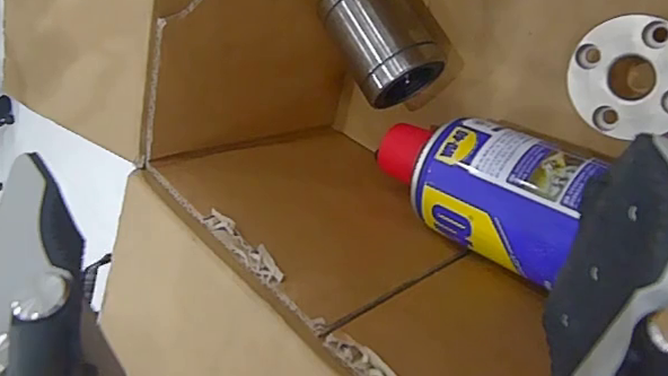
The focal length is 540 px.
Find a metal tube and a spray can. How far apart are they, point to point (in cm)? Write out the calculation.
Metal tube: pixel (383, 40), depth ≈ 31.2 cm
Spray can: pixel (495, 200), depth ≈ 24.9 cm
Difference across the image ≈ 9.7 cm
Depth difference = 31.2 - 24.9 = 6.3 cm
Total distance = √(difference across the image² + depth difference²) = √(9.7² + 6.3²) = 11.6 cm
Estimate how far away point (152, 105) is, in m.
0.305
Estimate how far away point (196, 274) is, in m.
0.265
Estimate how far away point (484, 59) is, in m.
0.310
